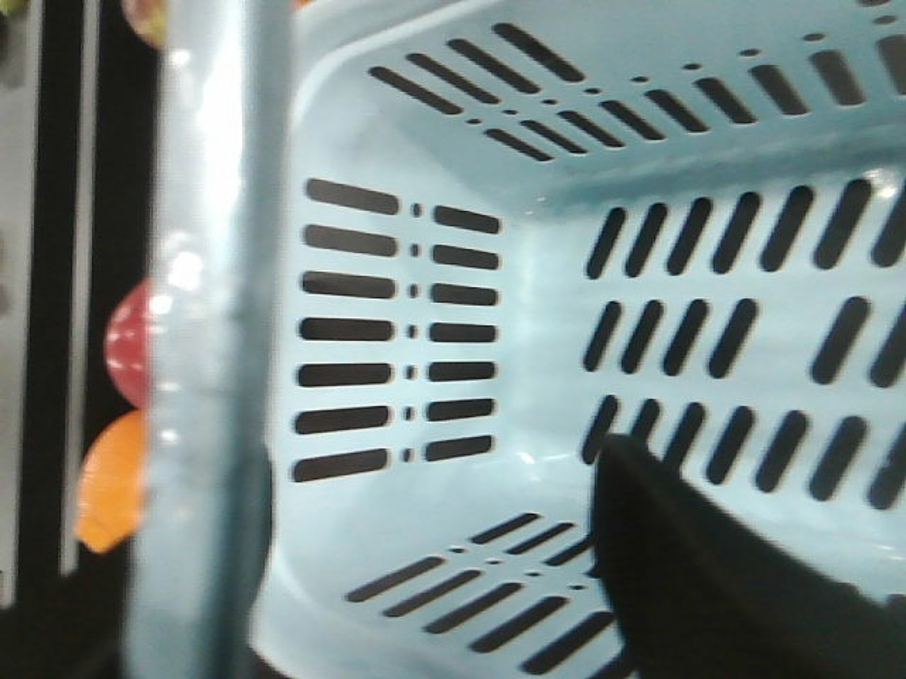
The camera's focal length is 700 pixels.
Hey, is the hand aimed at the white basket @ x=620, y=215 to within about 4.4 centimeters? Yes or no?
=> No
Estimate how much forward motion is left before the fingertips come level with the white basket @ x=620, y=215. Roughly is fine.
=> About 0.18 meters along the axis.
